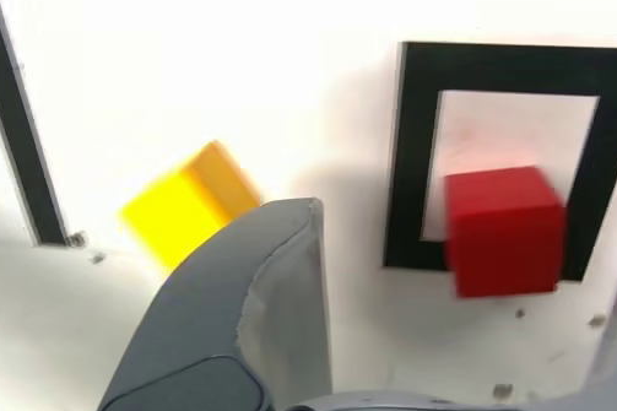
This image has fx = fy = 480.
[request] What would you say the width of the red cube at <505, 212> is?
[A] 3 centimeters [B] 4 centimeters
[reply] B
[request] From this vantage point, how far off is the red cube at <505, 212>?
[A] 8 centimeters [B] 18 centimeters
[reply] B
